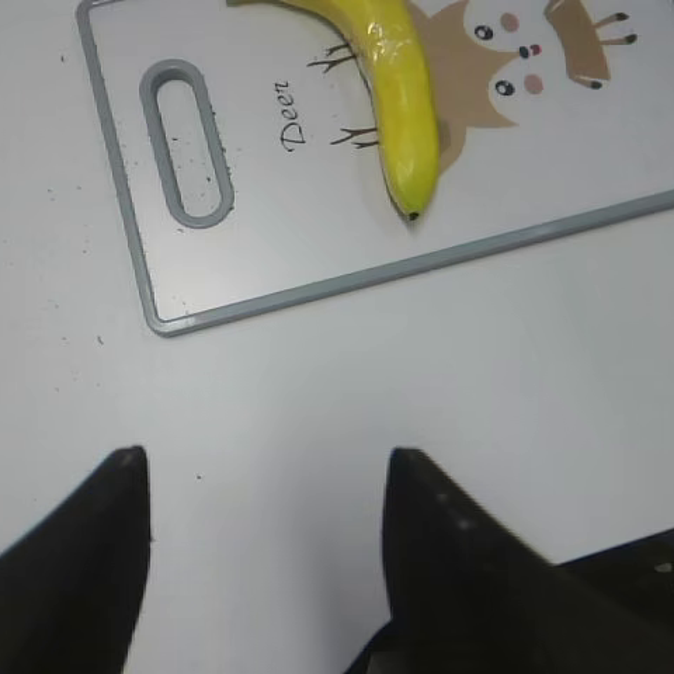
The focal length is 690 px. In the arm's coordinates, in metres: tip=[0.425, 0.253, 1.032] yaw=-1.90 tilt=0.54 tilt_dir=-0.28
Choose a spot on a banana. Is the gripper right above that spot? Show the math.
Banana: pixel (377, 27)
Going straight down, the gripper lands at: (269, 457)
Offset right in the image ≈ 0.057 m
Offset up in the image ≈ 0.235 m
Image right, in the arm's axes = (cos(yaw), sin(yaw)) = (cos(-1.90), sin(-1.90)) = (-0.323, -0.946)
Image up, in the arm's axes = (-sin(yaw), cos(yaw)) = (0.946, -0.323)
Move = offset right × image right + offset up × image up = 0.057 × (-0.323, -0.946) + 0.235 × (0.946, -0.323) = (0.204, -0.130) m
Goal = tip + move = (0.425, 0.253) + (0.204, -0.130) = (0.629, 0.123) m
Distance to move = √(0.204² + (-0.130)²) = 0.242 m
Lined up (within 0.02 m)? 0.242 ≥ 0.02, so no
